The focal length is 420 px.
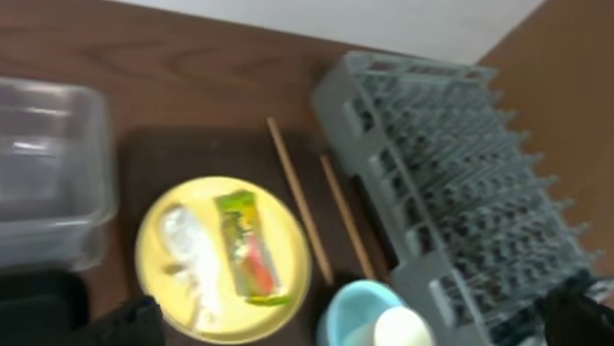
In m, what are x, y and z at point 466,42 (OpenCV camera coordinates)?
(0.374, -0.307, 0.952)

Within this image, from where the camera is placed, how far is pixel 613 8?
2.622 feet

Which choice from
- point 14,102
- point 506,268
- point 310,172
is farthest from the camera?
point 506,268

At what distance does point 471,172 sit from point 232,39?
1.555ft

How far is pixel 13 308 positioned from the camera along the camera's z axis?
0.371 m

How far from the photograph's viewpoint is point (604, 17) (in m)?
0.813

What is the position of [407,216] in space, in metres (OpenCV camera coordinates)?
(0.136, 0.059, 0.560)

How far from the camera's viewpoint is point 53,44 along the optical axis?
514 mm

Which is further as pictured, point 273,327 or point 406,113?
point 406,113

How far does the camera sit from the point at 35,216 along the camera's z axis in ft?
1.346

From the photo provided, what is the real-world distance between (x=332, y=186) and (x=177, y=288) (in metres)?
0.256

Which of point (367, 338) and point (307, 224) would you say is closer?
point (367, 338)

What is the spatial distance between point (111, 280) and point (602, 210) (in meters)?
0.910

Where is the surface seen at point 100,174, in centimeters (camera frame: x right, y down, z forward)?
(-16.5, 0.1, 35.9)

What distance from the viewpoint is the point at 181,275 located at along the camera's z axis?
443 mm

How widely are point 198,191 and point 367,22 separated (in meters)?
0.488

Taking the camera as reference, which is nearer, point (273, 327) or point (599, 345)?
point (599, 345)

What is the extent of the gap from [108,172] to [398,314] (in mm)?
309

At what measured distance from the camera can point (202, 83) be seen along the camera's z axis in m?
0.593

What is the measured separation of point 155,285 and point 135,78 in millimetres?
263

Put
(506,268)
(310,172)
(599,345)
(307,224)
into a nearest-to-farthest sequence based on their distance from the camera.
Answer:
(599,345)
(307,224)
(310,172)
(506,268)

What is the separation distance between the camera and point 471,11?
0.856 meters

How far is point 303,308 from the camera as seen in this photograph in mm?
493
